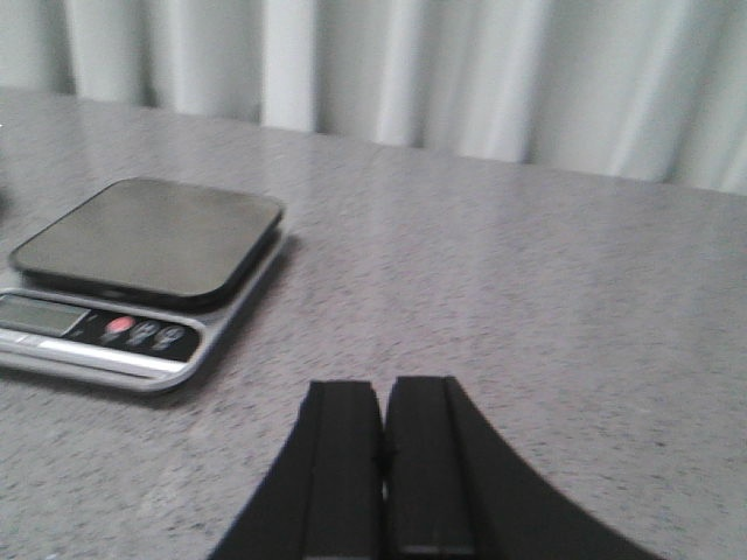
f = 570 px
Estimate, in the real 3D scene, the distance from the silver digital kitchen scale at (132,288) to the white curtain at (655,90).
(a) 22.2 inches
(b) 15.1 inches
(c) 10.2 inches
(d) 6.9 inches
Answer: a
